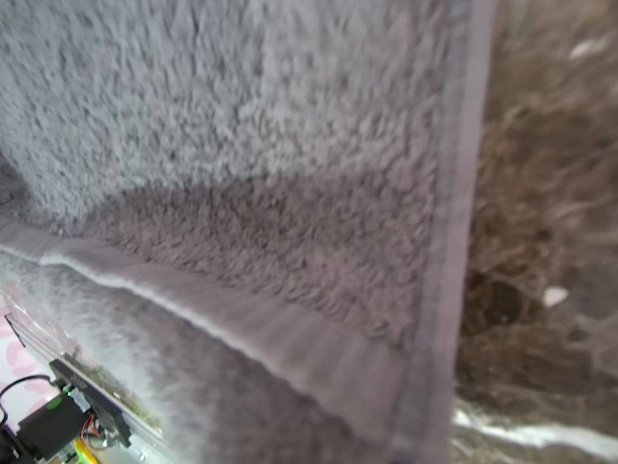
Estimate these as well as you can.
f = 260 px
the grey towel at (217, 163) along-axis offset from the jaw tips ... 0.9 inches
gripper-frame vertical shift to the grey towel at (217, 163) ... up 2.7 inches
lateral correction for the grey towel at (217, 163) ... left 1.3 inches
